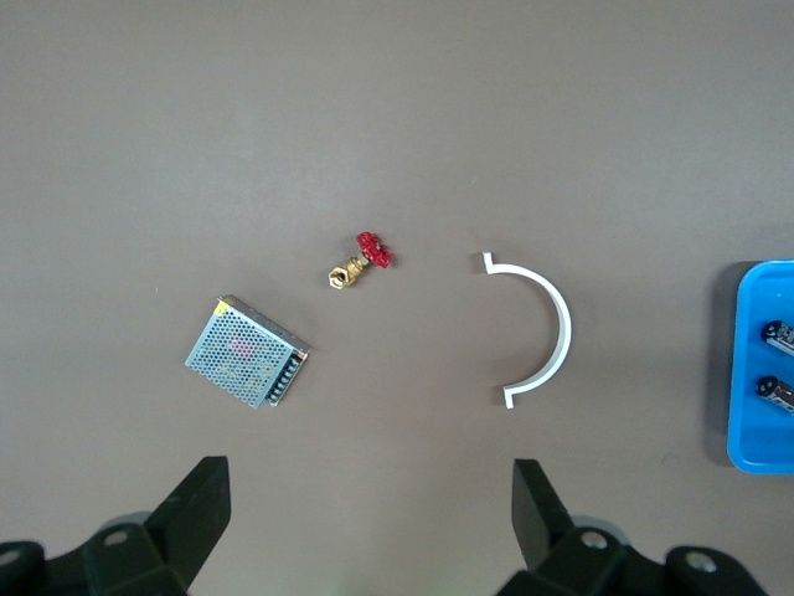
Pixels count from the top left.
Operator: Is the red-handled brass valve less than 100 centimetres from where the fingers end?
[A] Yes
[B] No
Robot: [A]
